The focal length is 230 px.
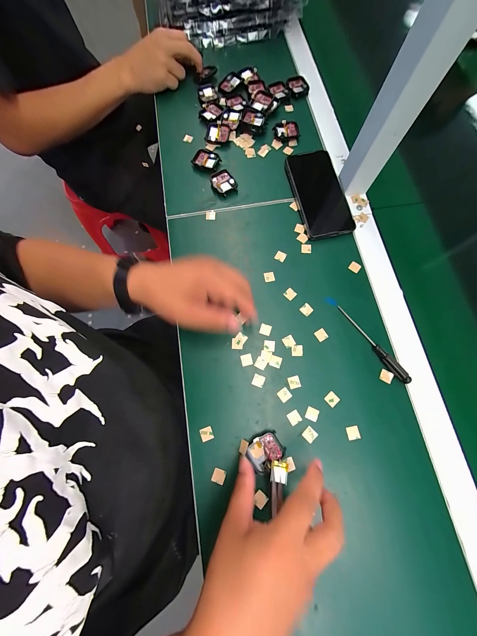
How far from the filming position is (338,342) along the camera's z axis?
33.4cm

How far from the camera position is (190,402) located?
12.41 inches

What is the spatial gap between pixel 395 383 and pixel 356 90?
1.09m

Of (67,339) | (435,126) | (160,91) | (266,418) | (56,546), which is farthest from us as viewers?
(435,126)

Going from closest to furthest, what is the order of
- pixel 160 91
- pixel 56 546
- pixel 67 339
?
pixel 56 546 → pixel 67 339 → pixel 160 91

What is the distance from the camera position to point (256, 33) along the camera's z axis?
1.593ft

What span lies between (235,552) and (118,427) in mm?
162

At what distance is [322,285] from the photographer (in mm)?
355

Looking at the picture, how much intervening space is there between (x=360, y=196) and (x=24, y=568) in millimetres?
551

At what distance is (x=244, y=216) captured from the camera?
0.40m

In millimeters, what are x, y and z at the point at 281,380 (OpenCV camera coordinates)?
(59, 85, 321)

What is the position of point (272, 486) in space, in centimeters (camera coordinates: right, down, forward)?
(4.0, 19.4, 26.9)

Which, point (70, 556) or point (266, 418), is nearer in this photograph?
point (70, 556)

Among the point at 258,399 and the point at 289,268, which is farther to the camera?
the point at 289,268

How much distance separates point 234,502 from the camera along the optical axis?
23.8 cm

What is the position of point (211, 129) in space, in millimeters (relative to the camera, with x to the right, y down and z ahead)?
(-49, -346, 428)

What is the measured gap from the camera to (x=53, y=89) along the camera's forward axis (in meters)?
0.43

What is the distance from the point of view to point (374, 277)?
0.43 m

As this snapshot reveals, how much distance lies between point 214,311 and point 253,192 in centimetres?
25.4

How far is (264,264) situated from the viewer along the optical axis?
1.206ft

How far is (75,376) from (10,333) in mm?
65

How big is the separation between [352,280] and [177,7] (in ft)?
2.10

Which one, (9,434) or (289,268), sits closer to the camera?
(9,434)
